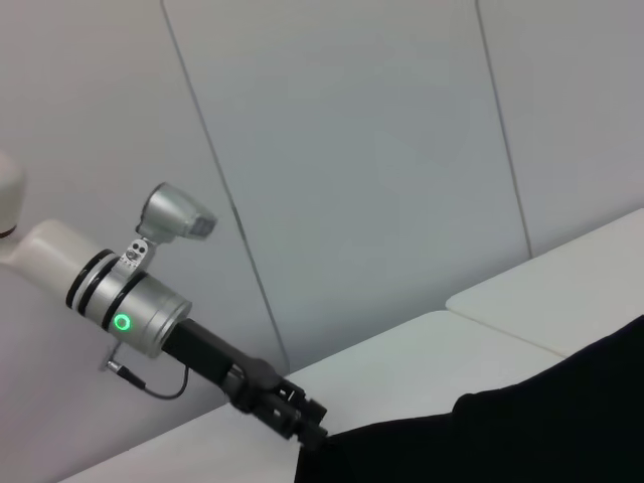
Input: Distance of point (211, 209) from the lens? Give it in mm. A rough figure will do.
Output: 775mm
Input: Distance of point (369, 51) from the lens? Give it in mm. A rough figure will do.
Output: 796mm
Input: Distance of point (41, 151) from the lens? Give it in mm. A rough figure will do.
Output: 703mm
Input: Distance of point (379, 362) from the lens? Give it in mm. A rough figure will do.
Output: 738mm
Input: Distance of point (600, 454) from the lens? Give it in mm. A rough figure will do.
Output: 465mm
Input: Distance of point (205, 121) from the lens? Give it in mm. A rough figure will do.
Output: 752mm
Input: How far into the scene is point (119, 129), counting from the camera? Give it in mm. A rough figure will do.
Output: 724mm
